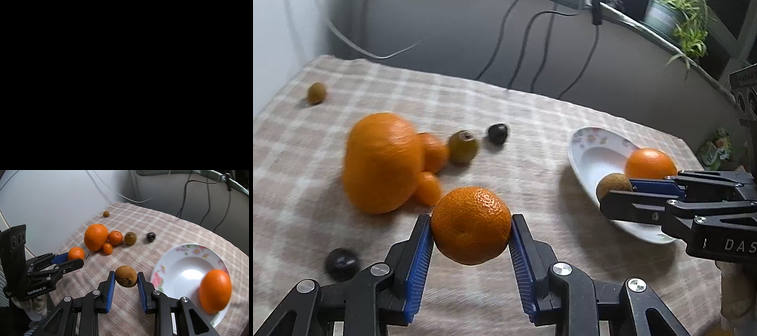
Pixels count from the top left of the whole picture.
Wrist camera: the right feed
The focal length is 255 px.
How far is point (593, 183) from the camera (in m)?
0.265
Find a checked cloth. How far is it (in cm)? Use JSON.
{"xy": [278, 196], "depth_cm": 16.4}
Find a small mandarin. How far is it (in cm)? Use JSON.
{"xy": [471, 225], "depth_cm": 10.2}
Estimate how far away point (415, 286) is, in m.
0.077
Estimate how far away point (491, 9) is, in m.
0.434
